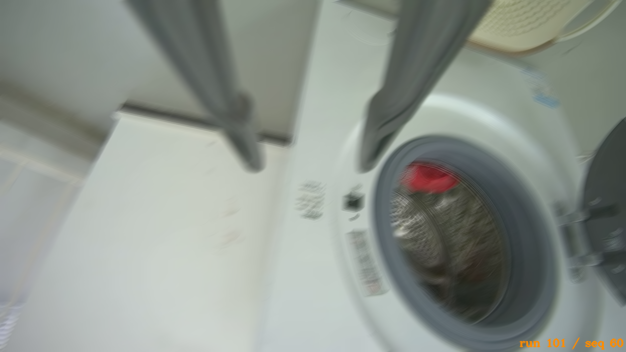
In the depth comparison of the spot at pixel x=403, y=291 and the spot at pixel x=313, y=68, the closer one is the spot at pixel x=403, y=291.
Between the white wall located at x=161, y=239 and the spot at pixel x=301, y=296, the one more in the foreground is the spot at pixel x=301, y=296.
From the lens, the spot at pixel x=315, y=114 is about 37.0 cm away.
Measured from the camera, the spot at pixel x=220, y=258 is 81.7 cm away.
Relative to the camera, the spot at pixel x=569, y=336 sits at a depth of 33.9 cm.
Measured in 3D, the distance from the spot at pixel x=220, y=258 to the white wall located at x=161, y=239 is 20.7 cm.
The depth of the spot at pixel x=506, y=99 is 50.8 cm.
